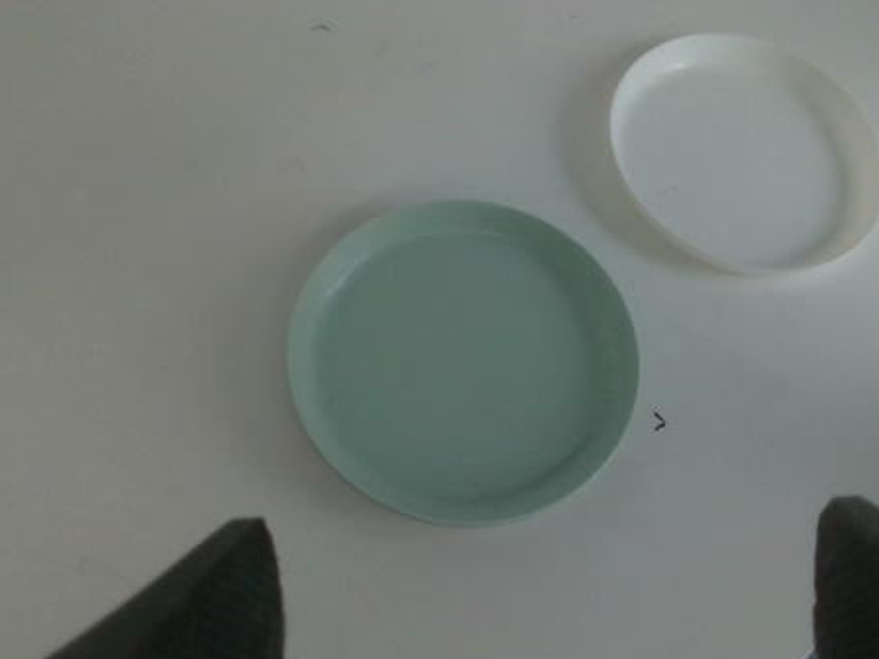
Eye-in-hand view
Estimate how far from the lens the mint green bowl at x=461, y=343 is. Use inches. Maybe 19.6 in.
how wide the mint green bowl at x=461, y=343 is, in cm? About 18.9 cm, judging by the image.
